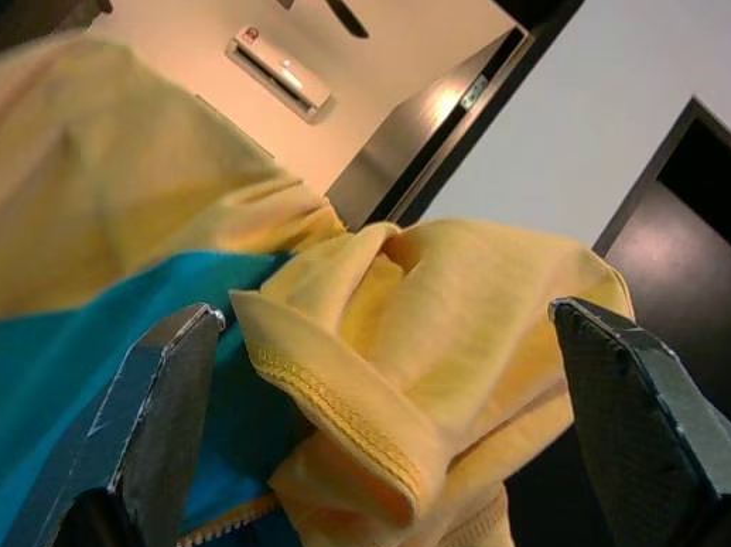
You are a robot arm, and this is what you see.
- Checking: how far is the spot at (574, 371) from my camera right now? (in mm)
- 107 mm.
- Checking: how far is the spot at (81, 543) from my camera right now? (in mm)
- 66 mm.
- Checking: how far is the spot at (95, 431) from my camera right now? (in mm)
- 73 mm.
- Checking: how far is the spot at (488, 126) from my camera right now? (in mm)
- 1053 mm.
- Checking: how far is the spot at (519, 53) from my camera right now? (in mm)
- 1138 mm.
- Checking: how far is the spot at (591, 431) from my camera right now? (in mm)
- 100 mm.
